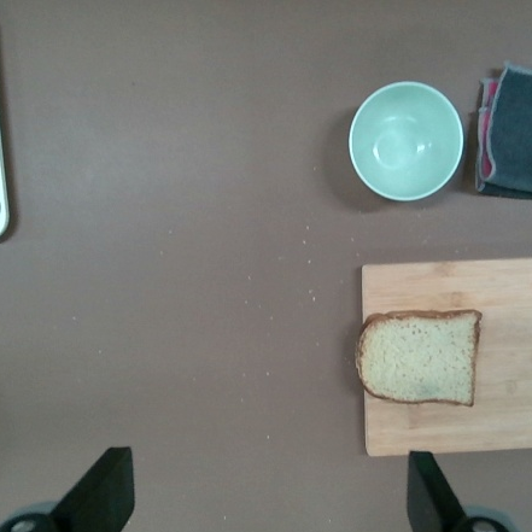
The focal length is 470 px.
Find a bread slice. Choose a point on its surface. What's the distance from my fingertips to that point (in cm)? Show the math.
Where the fingertips would meet: at (275, 461), depth ≈ 16.4 cm
Bread slice: at (416, 356), depth ≈ 54.2 cm
Ahead = object depth - fingertip depth = 54.2 - 16.4 = 37.8 cm
Right of the fingertips ≈ 14.0 cm
Down from the fingertips ≈ 1.6 cm
Total distance = √(ahead² + right² + down²) = √(37.8² + 14.0² + 1.6²) = 40.3 cm
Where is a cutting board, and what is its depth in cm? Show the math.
Position in the image: (515, 410)
Opposite edges: (497, 260), (506, 448)
Apparent span = √((506 - 497)² + (448 - 260)²) = 188 px
Physical span ≈ 23.7 cm
Distance = focal length · physical span / apparent span = 470 · 23.7 / 188 = 59.2 cm
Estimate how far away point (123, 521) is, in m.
0.139
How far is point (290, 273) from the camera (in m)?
0.558
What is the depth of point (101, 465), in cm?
13.5
